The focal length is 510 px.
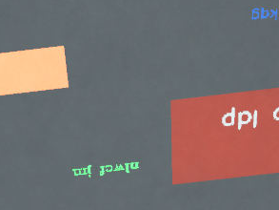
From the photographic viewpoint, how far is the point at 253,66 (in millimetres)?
225

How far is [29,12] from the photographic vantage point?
0.198 metres

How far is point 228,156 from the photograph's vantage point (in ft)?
0.794

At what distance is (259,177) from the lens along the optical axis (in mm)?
250

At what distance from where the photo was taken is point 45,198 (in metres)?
0.235

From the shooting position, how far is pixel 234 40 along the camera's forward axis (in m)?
0.218

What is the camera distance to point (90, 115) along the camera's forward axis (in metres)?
0.222
